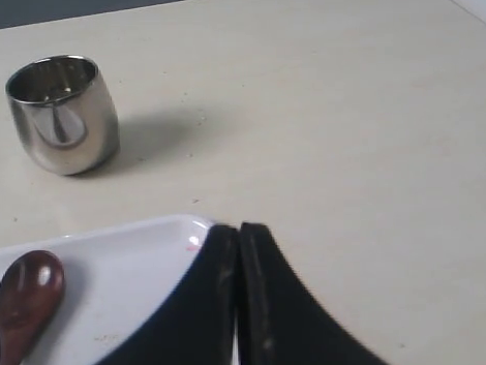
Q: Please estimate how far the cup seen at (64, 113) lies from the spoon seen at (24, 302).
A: 5.0 inches
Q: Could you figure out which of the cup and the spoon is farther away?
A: the cup
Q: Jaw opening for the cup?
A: 2.8 inches
